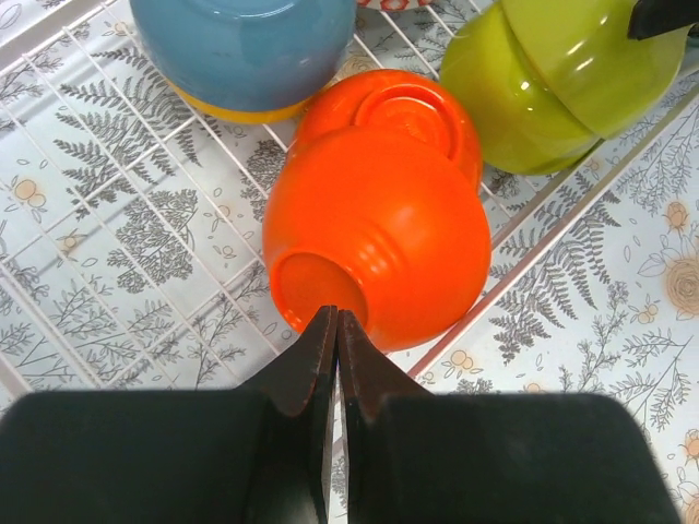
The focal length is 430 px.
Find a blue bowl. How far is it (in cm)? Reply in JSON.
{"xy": [244, 59], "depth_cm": 19.4}
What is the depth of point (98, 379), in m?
0.261
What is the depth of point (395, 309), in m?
0.168
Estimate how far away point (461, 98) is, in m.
0.249
